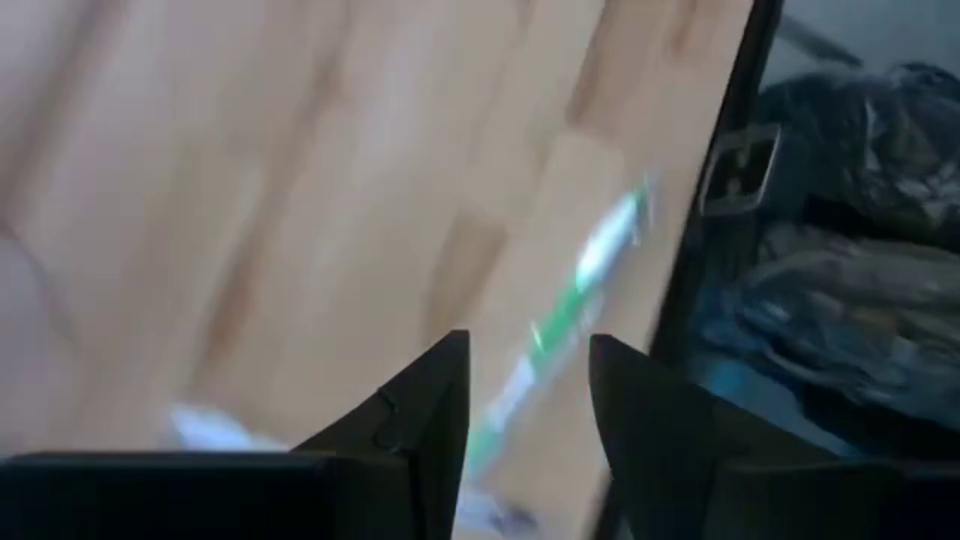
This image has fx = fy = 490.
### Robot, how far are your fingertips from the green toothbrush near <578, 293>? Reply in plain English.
That's about 18.4 centimeters.

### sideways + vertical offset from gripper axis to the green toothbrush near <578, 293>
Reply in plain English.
It's 4.5 centimeters right and 5.3 centimeters down in the gripper's frame.

